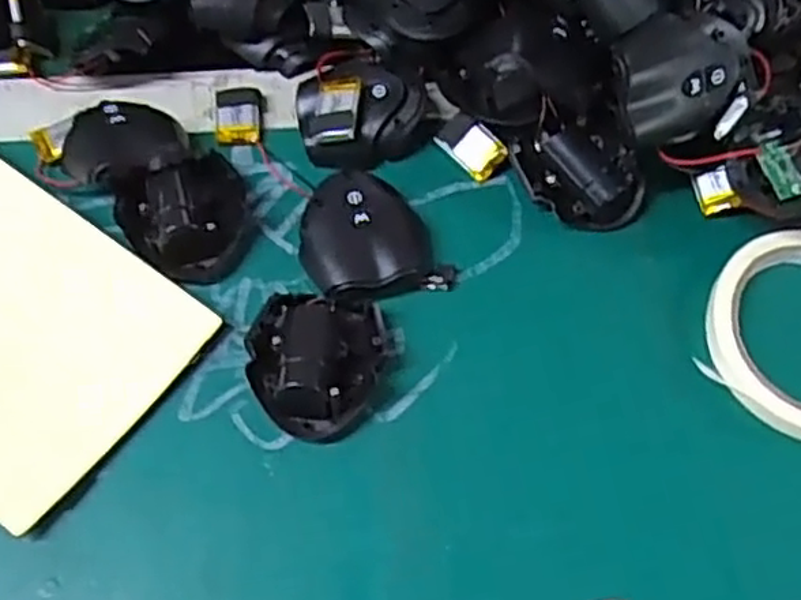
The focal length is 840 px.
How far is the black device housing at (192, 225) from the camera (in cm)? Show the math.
Edges: (113, 216), (252, 216)
Real size ≈ 6.0 cm
Size in the image = 252 - 113 = 139 px
Depth = focal length × real size / size in the image = 840 × 6.0 / 139 = 36.3 cm
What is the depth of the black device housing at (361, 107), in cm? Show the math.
Edges: (295, 109), (426, 109)
Real size ≈ 6.1 cm
Size in the image = 426 - 295 = 131 px
Depth = focal length × real size / size in the image = 840 × 6.1 / 131 = 39.1 cm
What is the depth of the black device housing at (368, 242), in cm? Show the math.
Edges: (304, 268), (455, 268)
Real size ≈ 6.5 cm
Size in the image = 455 - 304 = 151 px
Depth = focal length × real size / size in the image = 840 × 6.5 / 151 = 36.2 cm
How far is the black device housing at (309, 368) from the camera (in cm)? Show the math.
Edges: (314, 294), (314, 443)
Real size ≈ 5.9 cm
Size in the image = 443 - 294 = 149 px
Depth = focal length × real size / size in the image = 840 × 5.9 / 149 = 33.3 cm
